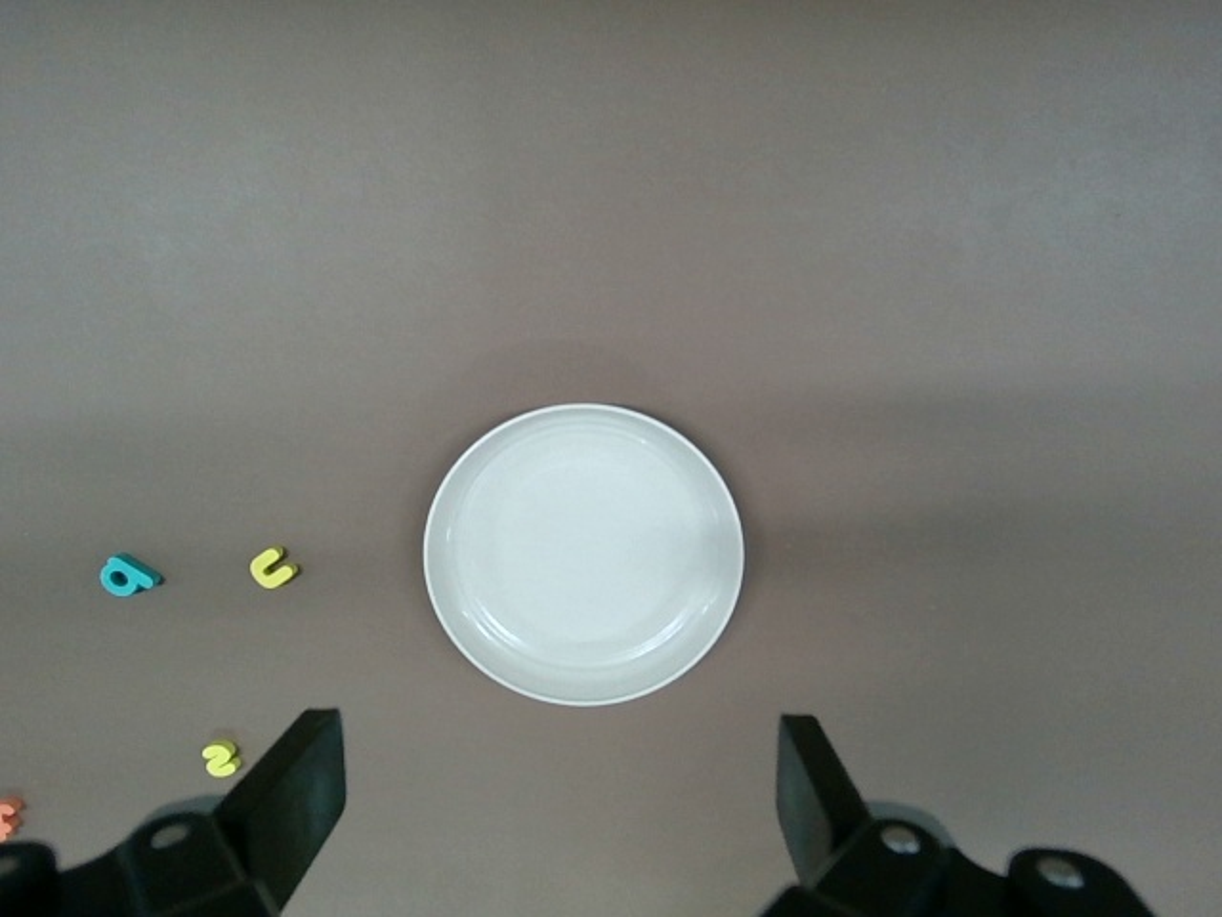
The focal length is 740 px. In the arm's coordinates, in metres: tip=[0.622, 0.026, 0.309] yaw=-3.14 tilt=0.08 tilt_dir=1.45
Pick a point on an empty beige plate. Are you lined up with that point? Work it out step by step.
Empty beige plate: pixel (583, 553)
Going straight down, the gripper lands at: (598, 461)
Offset right in the picture ≈ -0.010 m
Offset up in the picture ≈ -0.061 m
Picture right, in the arm's axes = (cos(yaw), sin(yaw)) = (cos(-3.14), sin(-3.14)) = (-1.000, -0.002)
Picture up, in the arm's axes = (-sin(yaw), cos(yaw)) = (0.002, -1.000)
Move = offset right × picture right + offset up × picture up = -0.010 × (-1.000, -0.002) + (-0.061) × (0.002, -1.000) = (0.010, 0.061) m
New position = tip + move = (0.622, 0.026) + (0.010, 0.061) = (0.632, 0.087) m
Length of the move = √(0.010² + 0.061²) = 0.062 m
Lined up (within 0.02 m)? 0.062 ≥ 0.02, so no
